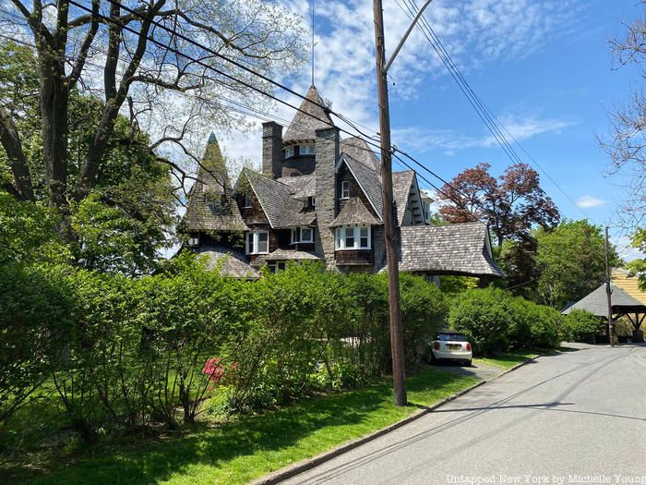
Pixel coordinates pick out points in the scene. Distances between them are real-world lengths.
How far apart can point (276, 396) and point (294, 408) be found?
0.49m

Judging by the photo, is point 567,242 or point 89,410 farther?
point 567,242

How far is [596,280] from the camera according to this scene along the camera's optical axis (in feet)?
196

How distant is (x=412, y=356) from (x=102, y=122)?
1324 centimetres

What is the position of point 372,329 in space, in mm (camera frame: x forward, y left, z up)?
(13289, -1398, -2456)

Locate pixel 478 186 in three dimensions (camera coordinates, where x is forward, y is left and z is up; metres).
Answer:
(54.09, -17.92, 6.49)

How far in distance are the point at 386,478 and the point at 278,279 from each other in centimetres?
445

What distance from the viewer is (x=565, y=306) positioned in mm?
58719

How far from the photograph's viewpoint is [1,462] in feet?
18.8

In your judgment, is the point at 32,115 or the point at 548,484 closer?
the point at 548,484

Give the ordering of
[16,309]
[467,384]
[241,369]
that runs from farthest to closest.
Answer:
[467,384], [241,369], [16,309]

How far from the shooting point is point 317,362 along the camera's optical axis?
38.0 feet

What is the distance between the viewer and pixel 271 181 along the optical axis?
1464 inches

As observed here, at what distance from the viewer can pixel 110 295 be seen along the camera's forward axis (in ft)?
20.6

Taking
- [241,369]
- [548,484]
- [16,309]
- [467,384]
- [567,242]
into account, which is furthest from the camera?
[567,242]

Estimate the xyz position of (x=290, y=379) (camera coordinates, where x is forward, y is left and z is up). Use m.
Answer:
(10.26, 0.72, -2.99)

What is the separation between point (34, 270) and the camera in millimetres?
6070

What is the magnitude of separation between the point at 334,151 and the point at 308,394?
980 inches

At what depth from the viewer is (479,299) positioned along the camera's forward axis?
23.8 m

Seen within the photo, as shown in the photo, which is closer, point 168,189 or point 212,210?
point 168,189

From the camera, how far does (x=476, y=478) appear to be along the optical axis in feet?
20.5

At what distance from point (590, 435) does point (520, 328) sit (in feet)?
61.2

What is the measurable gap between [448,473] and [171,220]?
14.3 m
